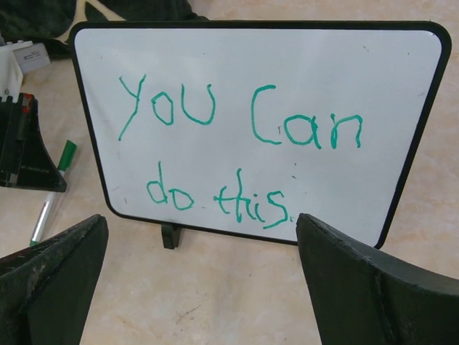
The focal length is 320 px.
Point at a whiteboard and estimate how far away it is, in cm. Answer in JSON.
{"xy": [367, 73], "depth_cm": 22.9}
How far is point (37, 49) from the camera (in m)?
0.333
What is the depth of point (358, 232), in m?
0.300
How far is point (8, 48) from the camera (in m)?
0.314
